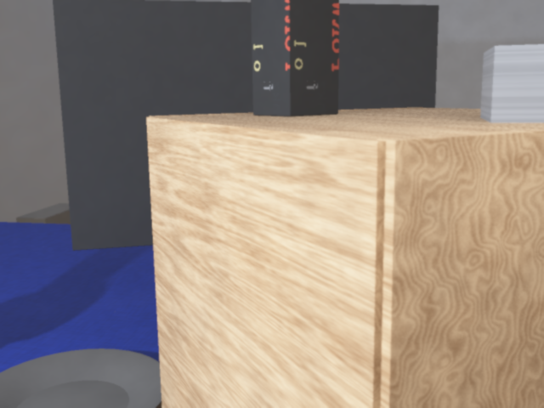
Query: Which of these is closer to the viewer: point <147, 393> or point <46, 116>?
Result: point <147, 393>
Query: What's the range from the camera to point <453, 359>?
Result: approximately 225 mm
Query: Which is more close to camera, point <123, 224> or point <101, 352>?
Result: point <101, 352>
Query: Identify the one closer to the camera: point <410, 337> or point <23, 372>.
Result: point <410, 337>
